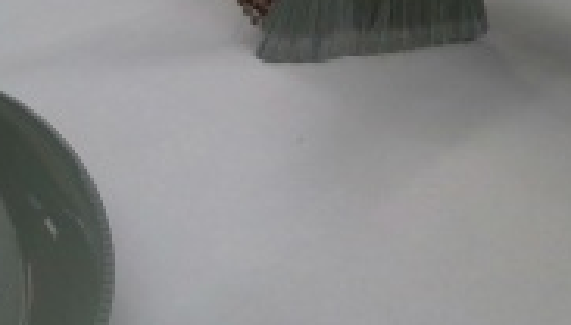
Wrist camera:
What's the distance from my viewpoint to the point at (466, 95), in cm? About 34.2 centimetres.
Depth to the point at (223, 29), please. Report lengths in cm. About 33.1 centimetres.
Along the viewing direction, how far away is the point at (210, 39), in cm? About 32.2 centimetres.
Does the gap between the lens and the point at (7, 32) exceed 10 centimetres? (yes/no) Yes.
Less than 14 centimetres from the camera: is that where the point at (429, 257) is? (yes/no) No.
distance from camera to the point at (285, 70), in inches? About 12.5 inches.
